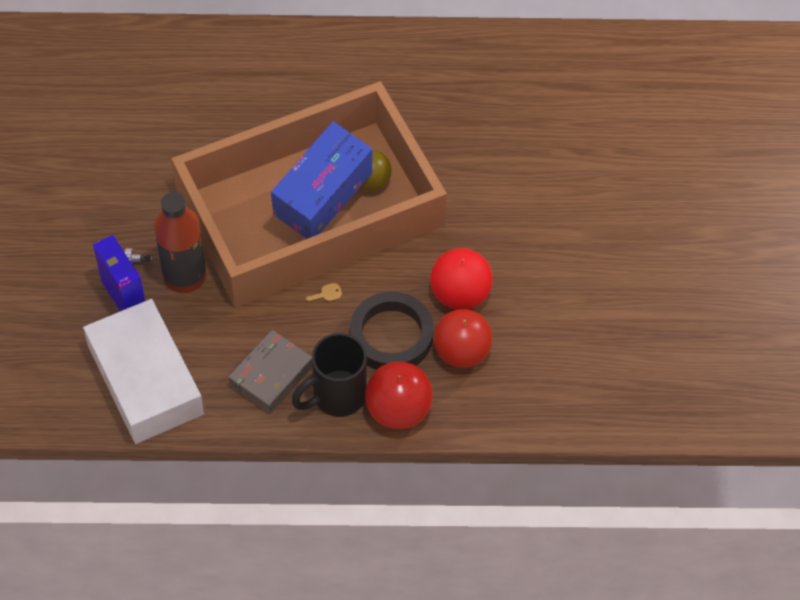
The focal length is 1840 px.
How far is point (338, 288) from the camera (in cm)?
237.9
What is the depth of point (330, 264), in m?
2.384
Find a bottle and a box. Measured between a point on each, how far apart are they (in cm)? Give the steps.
Bottle: pixel (179, 245), depth ≈ 227.8 cm
Box: pixel (270, 371), depth ≈ 229.0 cm
Gap across the image ≈ 19.2 cm
Depth gap = 229.0 − 227.8 = 1.2 cm
Straight-line distance = √(gap across the image² + depth gap²) = √(19.2² + 1.2²) = 19.2 cm
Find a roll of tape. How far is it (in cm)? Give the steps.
Location: (398, 305)
Opposite edges: (350, 333), (432, 325)
Apparent span = √((432 − 350)² + (333 − 325)²) = 82 px
Actual span ≈ 10.4 cm
Depth = focal length × actual span / apparent span = 1840 × 10.4 / 82 = 233.4 cm
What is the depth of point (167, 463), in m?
3.218
